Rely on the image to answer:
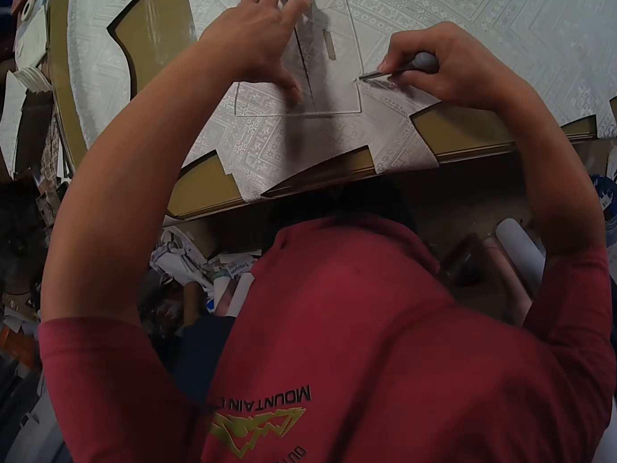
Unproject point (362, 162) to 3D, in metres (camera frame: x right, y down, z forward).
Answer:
(0.069, -0.089, 0.340)

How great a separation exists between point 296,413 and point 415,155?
0.308 m

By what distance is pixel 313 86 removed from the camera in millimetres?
300

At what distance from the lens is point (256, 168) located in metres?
0.363

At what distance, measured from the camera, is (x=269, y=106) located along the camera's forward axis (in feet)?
1.056

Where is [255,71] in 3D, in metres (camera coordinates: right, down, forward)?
(-0.052, -0.155, 0.230)

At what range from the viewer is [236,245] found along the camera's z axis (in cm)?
162.8

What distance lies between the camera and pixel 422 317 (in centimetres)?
22.4

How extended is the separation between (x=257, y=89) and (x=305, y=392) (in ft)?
1.097

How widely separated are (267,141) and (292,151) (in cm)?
3.6

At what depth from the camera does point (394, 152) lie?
0.323m

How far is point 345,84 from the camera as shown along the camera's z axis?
0.965 ft

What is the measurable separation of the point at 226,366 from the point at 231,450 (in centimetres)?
7.6

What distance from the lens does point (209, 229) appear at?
5.236 ft

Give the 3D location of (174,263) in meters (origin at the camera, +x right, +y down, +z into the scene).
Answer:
(-0.880, 0.212, 1.632)

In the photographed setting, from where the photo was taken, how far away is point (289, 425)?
144 millimetres

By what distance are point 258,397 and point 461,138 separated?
368mm

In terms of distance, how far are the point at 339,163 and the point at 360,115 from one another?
0.228 ft
